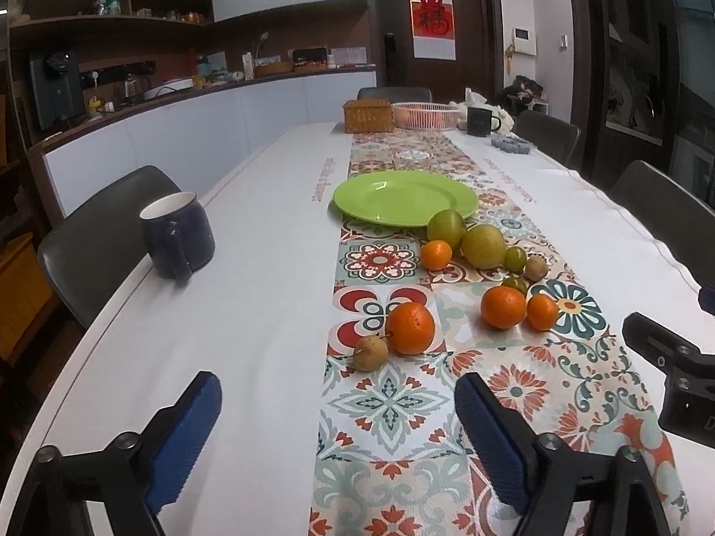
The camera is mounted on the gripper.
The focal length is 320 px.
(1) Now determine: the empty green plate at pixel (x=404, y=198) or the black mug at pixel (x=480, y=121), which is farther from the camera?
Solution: The black mug
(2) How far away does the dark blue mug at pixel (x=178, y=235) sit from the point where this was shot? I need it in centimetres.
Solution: 33.6 centimetres
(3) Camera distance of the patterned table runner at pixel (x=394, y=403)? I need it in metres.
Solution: 0.222 metres
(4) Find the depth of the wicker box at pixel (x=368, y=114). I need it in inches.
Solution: 37.0 inches
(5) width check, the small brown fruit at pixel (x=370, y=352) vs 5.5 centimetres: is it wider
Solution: Nope
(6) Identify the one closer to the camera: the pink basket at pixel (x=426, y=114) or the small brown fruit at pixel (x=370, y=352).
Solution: The small brown fruit
